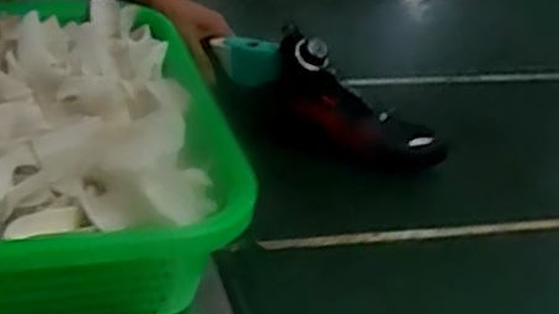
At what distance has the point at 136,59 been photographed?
0.743 m

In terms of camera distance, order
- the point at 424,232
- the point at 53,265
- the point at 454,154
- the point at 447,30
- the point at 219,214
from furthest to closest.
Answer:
the point at 447,30, the point at 454,154, the point at 424,232, the point at 219,214, the point at 53,265

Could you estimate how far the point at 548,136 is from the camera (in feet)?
3.074

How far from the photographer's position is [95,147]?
576 millimetres

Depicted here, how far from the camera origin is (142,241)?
494 millimetres

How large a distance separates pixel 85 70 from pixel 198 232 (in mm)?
204

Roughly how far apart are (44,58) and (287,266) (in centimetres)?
27.7

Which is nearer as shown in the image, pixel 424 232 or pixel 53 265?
pixel 53 265

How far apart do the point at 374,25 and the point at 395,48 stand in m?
0.117

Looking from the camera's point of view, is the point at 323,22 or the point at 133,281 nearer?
the point at 133,281

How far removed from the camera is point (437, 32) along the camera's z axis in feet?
5.655

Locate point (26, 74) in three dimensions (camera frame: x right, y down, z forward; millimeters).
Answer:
(-207, -68, 631)

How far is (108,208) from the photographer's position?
21.02 inches

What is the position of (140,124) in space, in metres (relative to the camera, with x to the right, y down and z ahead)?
(-0.110, -0.026, 0.619)

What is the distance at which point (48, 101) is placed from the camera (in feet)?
2.036

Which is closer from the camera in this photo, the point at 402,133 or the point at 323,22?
the point at 402,133

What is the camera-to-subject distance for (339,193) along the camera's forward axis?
844 millimetres

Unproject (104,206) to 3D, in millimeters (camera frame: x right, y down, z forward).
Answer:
(-121, 34, 534)

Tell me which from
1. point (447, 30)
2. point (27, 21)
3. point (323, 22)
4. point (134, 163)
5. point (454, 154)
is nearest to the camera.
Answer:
point (134, 163)

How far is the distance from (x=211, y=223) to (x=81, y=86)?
193 mm

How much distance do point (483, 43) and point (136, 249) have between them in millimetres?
1482

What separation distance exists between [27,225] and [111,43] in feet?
0.956

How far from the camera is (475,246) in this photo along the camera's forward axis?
749 mm
